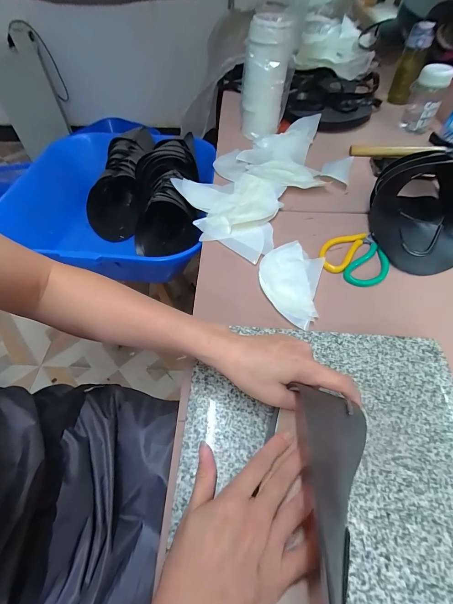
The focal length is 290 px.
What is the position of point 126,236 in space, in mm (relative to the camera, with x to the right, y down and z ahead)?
(-302, -198, 879)

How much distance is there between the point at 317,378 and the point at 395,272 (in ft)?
0.932

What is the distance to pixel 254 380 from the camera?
0.270 metres

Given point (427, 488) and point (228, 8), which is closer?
point (427, 488)

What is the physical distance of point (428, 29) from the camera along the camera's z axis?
2.248 feet

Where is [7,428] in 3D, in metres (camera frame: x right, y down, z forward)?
(-0.216, 0.124, 0.287)

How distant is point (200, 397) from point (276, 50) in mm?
680

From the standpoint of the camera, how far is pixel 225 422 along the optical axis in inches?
11.90

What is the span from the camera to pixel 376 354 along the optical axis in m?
0.349

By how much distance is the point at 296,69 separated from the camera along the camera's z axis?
0.868 metres

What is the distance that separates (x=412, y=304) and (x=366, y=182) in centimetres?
30.5

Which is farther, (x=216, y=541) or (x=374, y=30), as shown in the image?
(x=374, y=30)

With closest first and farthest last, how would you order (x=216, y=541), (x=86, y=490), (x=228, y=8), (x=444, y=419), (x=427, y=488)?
(x=216, y=541) < (x=427, y=488) < (x=444, y=419) < (x=86, y=490) < (x=228, y=8)

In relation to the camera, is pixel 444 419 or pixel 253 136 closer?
pixel 444 419

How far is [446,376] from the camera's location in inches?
13.09

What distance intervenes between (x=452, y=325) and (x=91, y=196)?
3.349 ft

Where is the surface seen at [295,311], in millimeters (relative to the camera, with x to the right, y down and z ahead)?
(96, 13, 406)

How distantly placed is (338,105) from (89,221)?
79.9 centimetres

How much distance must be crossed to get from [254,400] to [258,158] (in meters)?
0.561

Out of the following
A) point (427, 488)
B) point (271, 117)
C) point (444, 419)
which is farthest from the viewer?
point (271, 117)

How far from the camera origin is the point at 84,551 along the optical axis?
1.009 feet

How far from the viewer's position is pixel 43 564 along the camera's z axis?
0.273 metres

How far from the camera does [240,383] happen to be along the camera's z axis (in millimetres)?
275
